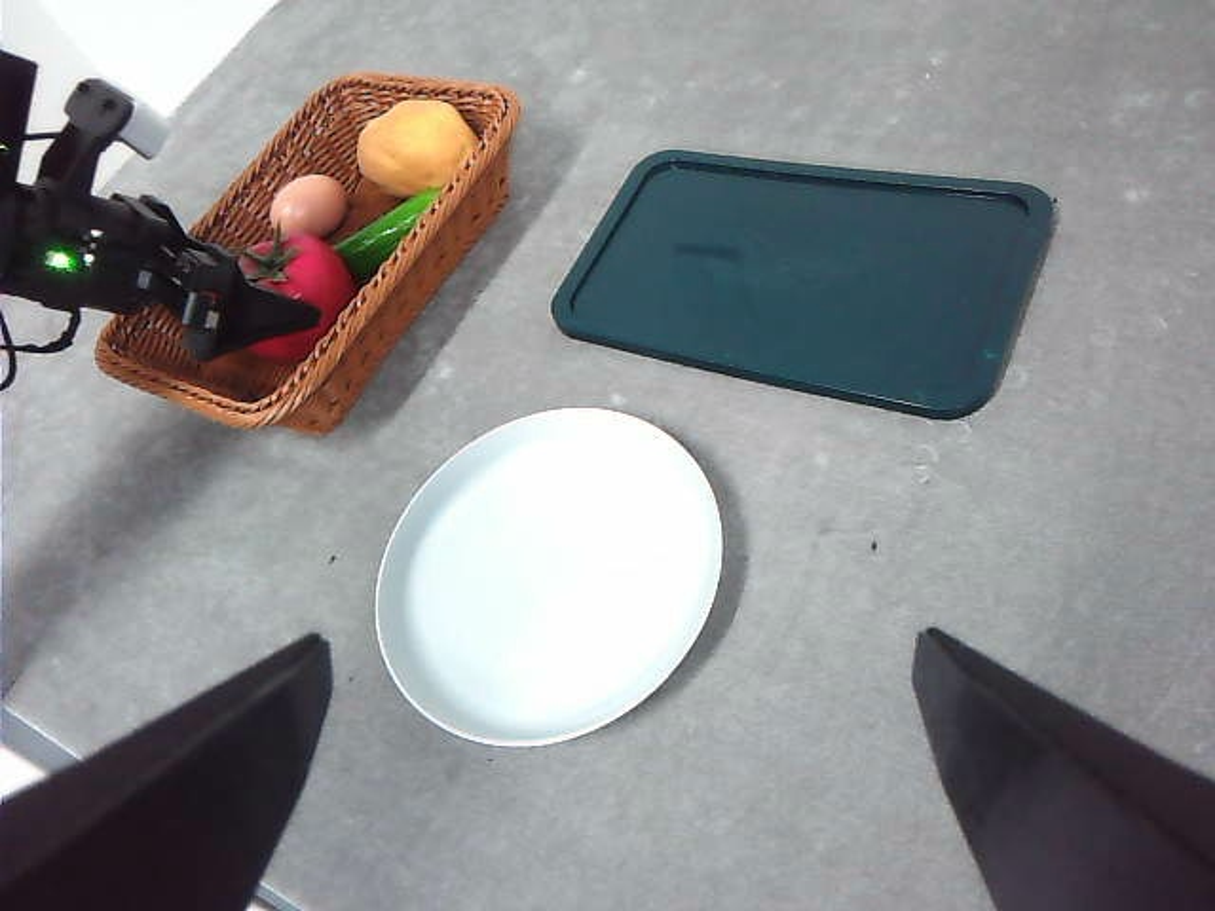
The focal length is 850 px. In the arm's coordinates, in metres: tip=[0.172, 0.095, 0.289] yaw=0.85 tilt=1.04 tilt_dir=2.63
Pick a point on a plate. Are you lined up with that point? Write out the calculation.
Plate: pixel (551, 570)
Where the gripper would land, going straight down: below the image
Error right in the image ≈ -0.124 m
Error up in the image ≈ 0.167 m
Image right, in the arm's axes = (cos(yaw), sin(yaw)) = (cos(0.85), sin(0.85)) = (0.660, 0.751)
Image up, in the arm's axes = (-sin(yaw), cos(yaw)) = (-0.751, 0.660)
Move = error right * image right + error up * image up = -0.124 * (0.660, 0.751) + 0.167 * (-0.751, 0.660) = (-0.207, 0.017) m
Target = tip + move = (0.172, 0.095) + (-0.207, 0.017) = (-0.035, 0.112) m
Distance to move = sqrt((-0.207)^2 + 0.017^2) = 0.208 m
Lined up (within 0.02 m)? 0.208 >= 0.02, so no
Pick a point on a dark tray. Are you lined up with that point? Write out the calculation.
Dark tray: pixel (859, 285)
Where the gripper would land, going straight down: below the image
Error right in the image ≈ 0.056 m
Error up in the image ≈ 0.321 m
Image right, in the arm's axes = (cos(yaw), sin(yaw)) = (cos(0.85), sin(0.85)) = (0.660, 0.751)
Image up, in the arm's axes = (-sin(yaw), cos(yaw)) = (-0.751, 0.660)
Move = error right * image right + error up * image up = 0.056 * (0.660, 0.751) + 0.321 * (-0.751, 0.660) = (-0.204, 0.254) m
Target = tip + move = (0.172, 0.095) + (-0.204, 0.254) = (-0.032, 0.349) m
Distance to move = sqrt((-0.204)^2 + 0.254^2) = 0.326 m
Lined up (within 0.02 m)? 0.326 >= 0.02, so no
